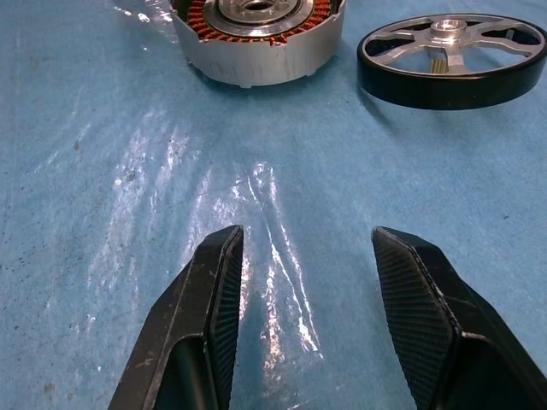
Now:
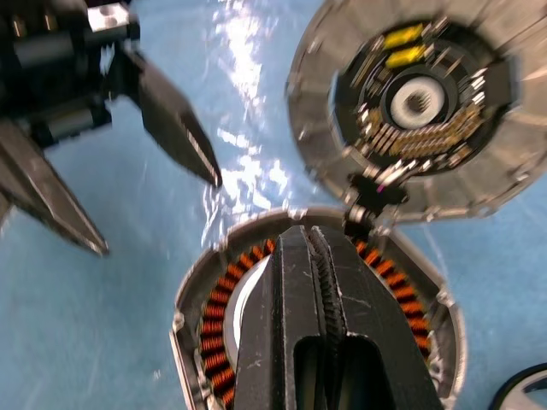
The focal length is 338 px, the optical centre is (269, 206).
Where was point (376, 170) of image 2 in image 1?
out of view
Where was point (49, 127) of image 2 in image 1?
out of view
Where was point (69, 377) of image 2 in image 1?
[102, 84]
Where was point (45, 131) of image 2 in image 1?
out of view
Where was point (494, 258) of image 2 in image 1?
out of view
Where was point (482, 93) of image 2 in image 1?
out of view
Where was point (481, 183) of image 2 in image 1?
out of view
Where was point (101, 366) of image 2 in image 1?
[122, 75]
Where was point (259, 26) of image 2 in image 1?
out of view
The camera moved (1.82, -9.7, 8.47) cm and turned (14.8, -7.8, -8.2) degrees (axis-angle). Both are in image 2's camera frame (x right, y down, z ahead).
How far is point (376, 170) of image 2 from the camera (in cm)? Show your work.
Same point in image 1: out of view, so can't triangulate
Depth by eye: about 12.7 cm
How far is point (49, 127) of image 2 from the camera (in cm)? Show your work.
Same point in image 1: out of view, so can't triangulate
Depth by eye: about 14.4 cm
